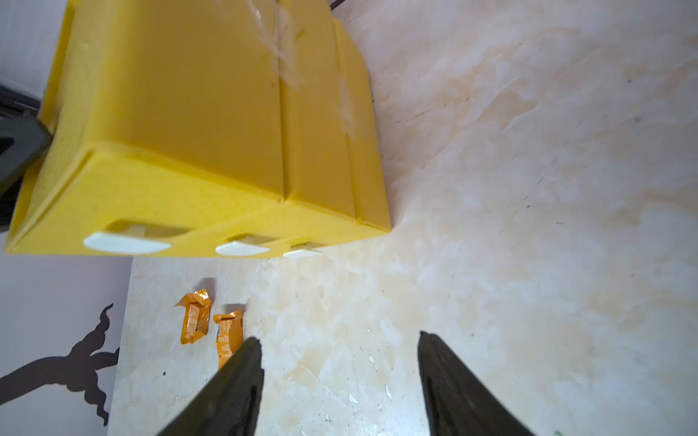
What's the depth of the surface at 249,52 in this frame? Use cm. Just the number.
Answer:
12.6
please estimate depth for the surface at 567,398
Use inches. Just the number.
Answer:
6.5
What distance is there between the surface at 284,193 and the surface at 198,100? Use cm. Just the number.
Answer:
5.2
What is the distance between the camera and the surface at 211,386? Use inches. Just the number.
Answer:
2.8
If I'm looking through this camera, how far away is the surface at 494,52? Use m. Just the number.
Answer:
0.228
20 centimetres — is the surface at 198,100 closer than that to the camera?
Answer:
yes
